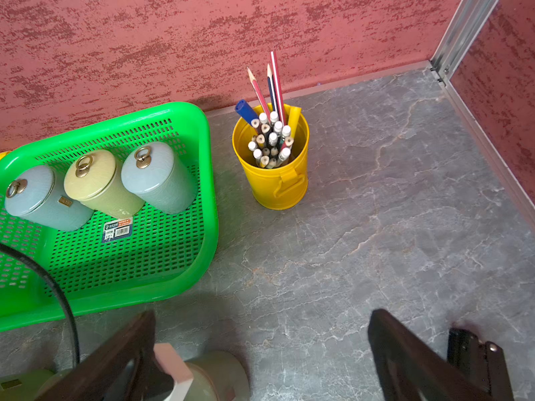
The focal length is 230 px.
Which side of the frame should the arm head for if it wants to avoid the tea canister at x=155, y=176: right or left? right
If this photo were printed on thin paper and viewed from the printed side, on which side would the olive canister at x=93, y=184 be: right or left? left
